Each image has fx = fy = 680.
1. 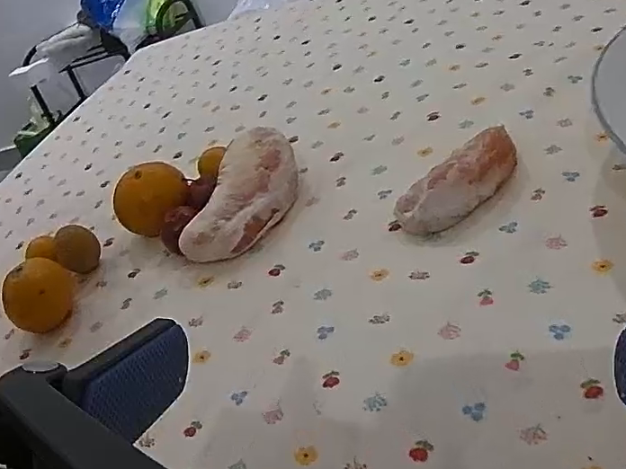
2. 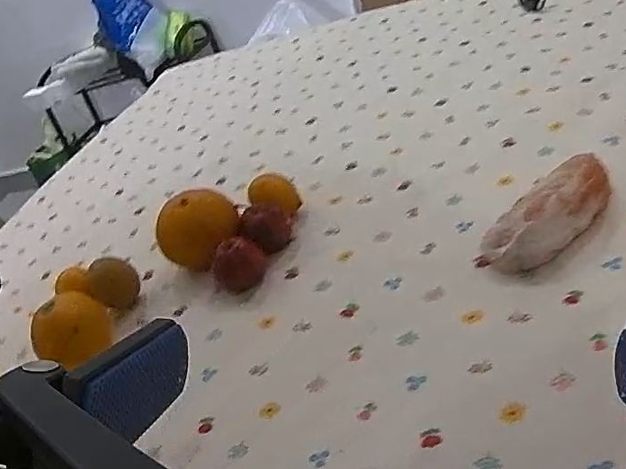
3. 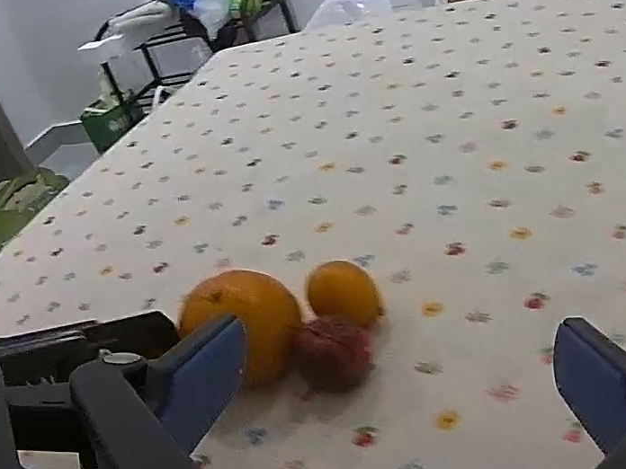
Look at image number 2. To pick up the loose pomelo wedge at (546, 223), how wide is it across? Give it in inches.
1.1 in
